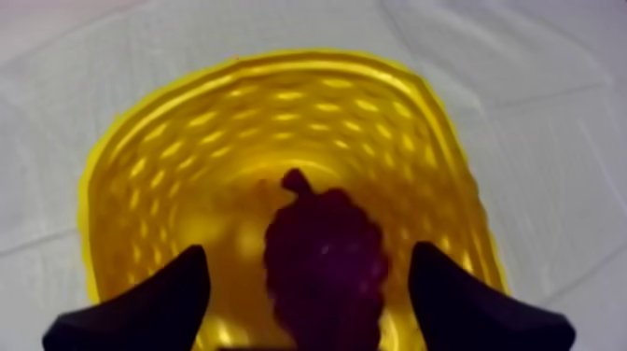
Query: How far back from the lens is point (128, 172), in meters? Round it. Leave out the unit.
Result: 0.17
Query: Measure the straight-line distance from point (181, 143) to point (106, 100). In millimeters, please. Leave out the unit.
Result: 130
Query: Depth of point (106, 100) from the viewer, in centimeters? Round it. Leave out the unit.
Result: 26
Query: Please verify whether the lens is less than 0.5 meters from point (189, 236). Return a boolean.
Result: True
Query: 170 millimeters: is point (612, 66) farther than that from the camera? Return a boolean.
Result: True
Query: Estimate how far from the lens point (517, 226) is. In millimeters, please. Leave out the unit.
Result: 267
